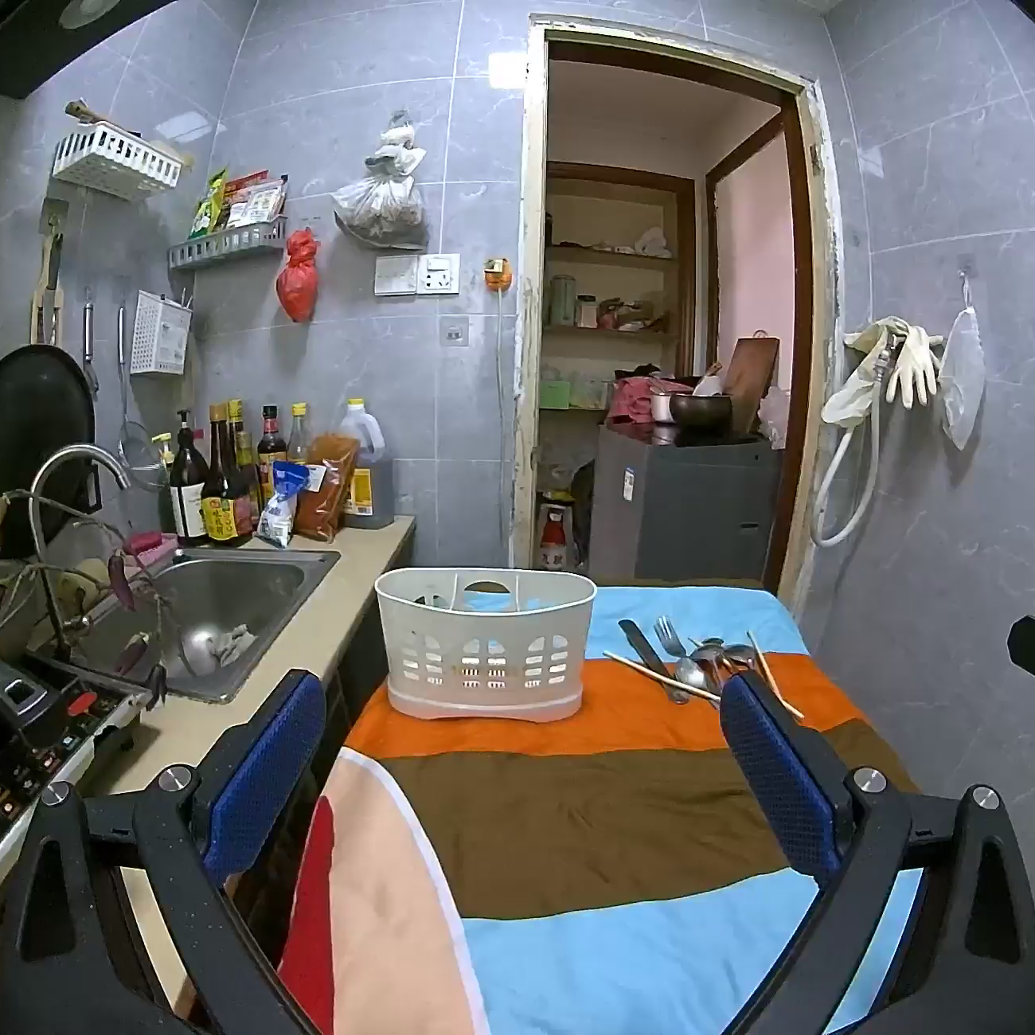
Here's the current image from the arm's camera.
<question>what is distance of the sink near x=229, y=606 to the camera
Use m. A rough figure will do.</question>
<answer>around 0.78 m</answer>
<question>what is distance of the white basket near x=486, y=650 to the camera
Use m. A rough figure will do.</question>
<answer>around 0.40 m</answer>
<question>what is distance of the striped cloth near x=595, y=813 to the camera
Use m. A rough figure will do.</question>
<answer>around 0.33 m</answer>
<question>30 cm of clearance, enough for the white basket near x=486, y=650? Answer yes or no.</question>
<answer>yes</answer>
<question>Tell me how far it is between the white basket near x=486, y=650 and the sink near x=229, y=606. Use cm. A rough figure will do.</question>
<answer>around 63 cm</answer>
